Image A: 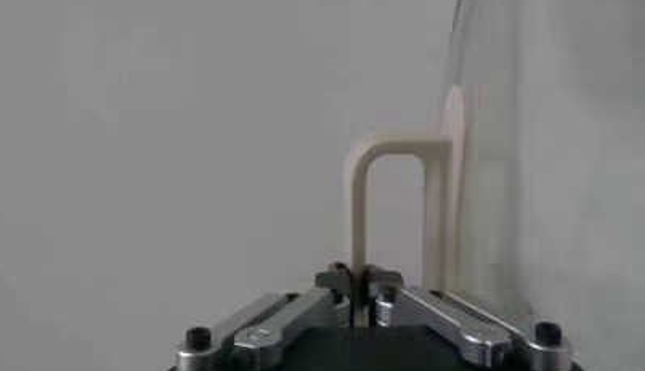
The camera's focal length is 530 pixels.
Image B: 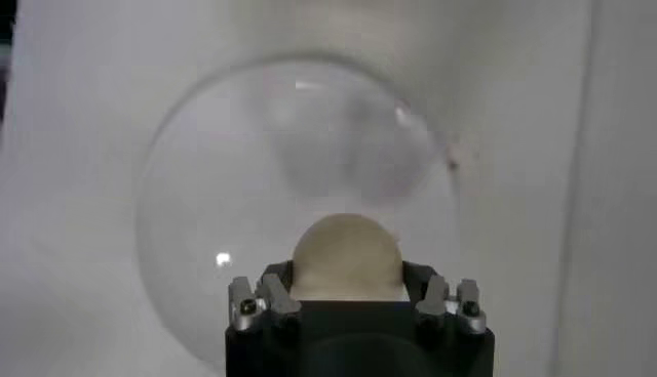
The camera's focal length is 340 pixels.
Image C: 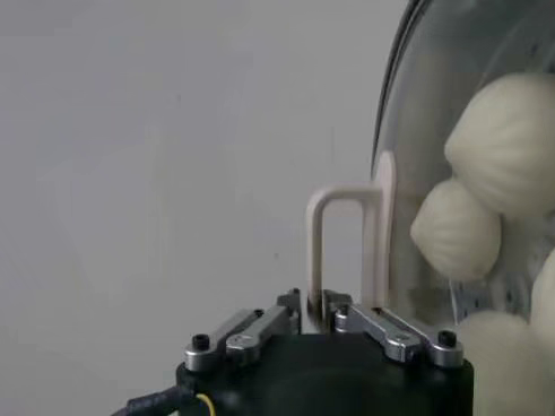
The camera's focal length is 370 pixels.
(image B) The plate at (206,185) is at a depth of 313 millimeters.
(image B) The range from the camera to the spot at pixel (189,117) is 303 millimeters.
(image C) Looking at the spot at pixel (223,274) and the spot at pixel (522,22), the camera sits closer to the spot at pixel (522,22).
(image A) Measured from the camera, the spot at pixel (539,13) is 448 millimeters away.
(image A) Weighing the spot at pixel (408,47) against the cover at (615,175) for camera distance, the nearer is the cover at (615,175).
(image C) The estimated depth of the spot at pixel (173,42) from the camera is 526 millimeters.
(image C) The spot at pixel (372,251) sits 237 millimeters from the camera.
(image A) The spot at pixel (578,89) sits 379 millimeters from the camera.
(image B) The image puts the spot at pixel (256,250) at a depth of 324 millimeters.
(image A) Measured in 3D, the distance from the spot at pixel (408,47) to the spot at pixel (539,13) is 146 millimeters.
